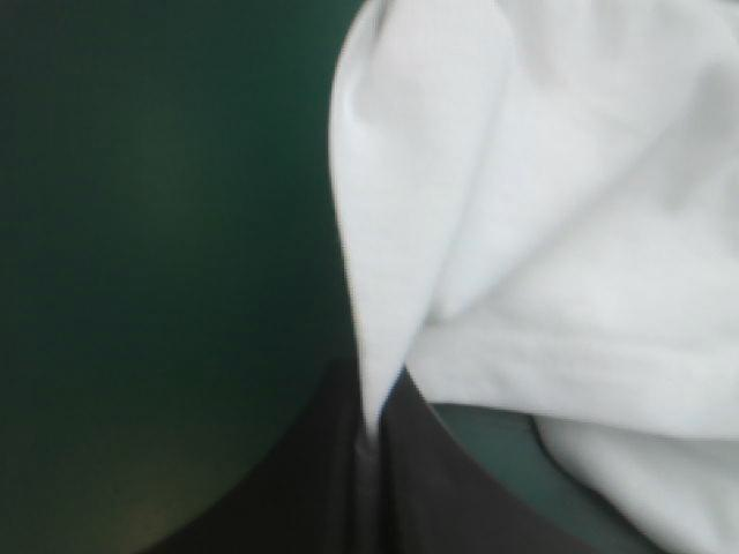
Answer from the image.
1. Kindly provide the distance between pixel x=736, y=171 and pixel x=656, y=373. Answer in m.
0.072 m
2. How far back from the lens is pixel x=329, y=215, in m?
0.198 m
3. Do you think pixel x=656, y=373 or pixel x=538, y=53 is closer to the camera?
pixel x=656, y=373
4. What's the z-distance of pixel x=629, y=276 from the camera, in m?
0.177 m
